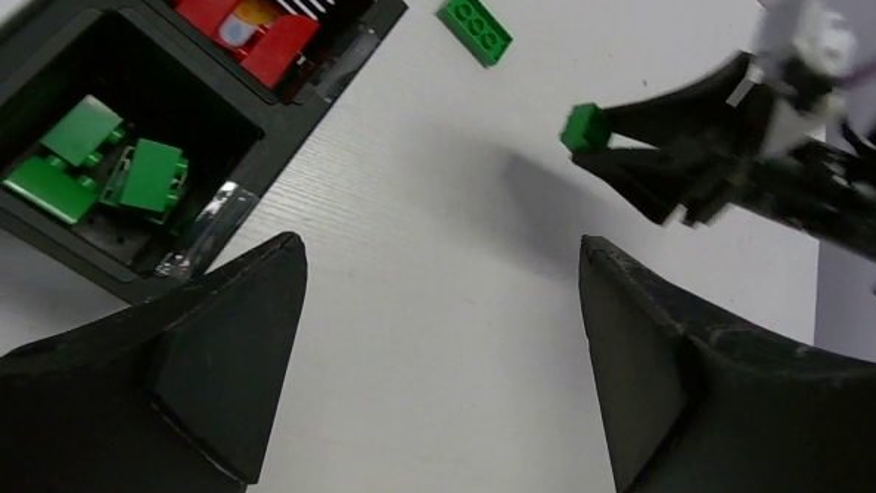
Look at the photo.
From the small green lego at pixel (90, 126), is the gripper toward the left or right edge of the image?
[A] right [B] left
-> [A]
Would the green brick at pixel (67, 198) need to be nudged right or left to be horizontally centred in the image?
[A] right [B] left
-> [A]
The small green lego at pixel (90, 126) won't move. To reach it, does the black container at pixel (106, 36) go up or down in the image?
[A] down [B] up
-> [A]
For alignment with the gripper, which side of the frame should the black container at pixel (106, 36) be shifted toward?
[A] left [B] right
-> [B]
